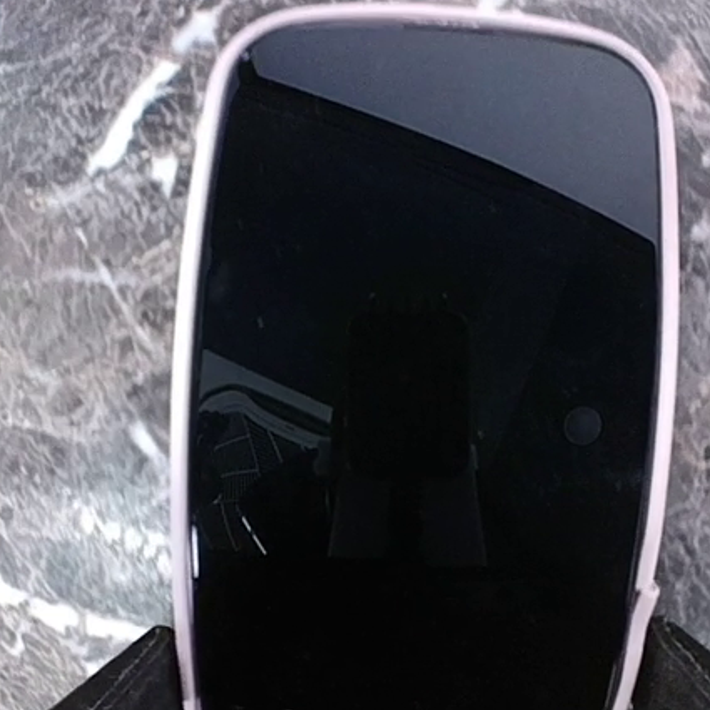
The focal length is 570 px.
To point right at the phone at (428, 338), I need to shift 2 mm right and 54 mm up.
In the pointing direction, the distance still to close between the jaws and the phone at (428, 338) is 21 mm.
